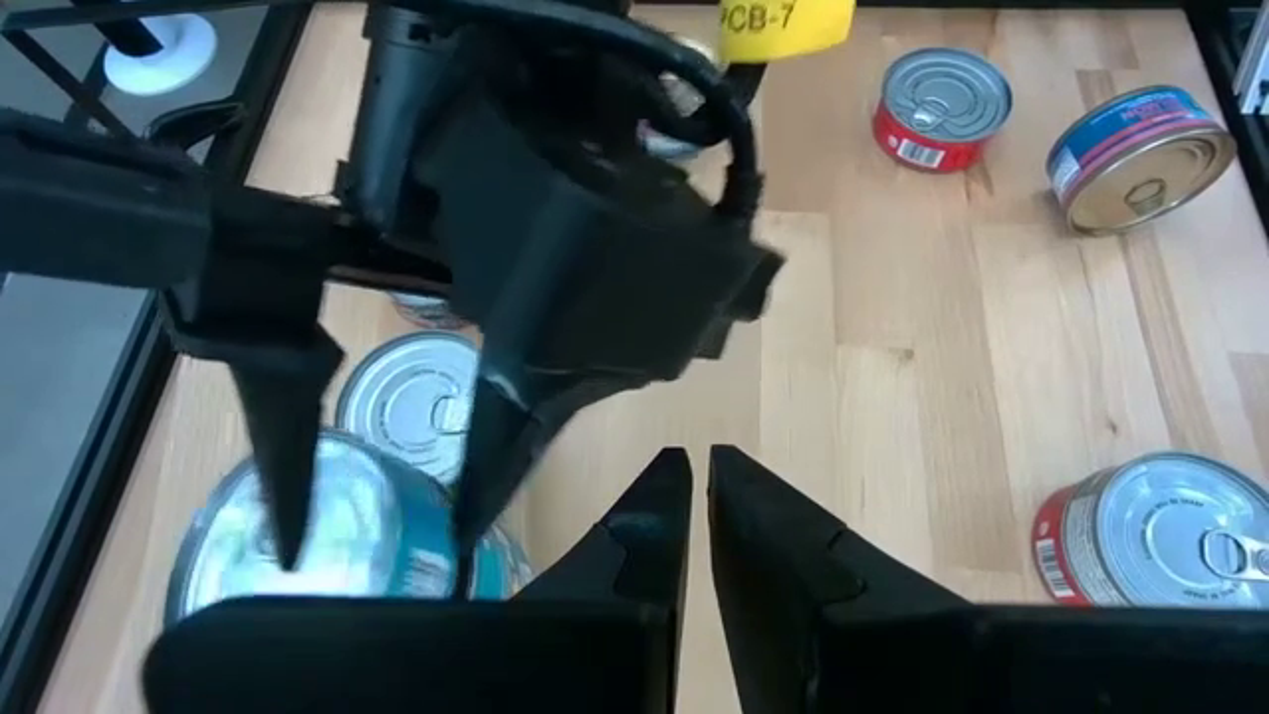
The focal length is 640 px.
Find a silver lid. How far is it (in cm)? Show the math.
Position in the image: (944, 90)
Endpoints: (885, 78), (1010, 110)
Apparent span = sqrt((1010 - 885)^2 + (110 - 78)^2) = 129 px
Physical span ≈ 8.4 cm
Depth = focal length * physical span / apparent span = 640 * 8.4 / 129 = 41.7 cm
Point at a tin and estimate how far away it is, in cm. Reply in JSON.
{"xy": [1143, 155], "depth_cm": 36.4}
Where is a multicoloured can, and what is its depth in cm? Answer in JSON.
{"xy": [377, 554], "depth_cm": 19.5}
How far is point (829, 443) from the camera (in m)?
0.375
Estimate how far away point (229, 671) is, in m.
0.036
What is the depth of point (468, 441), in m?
0.207
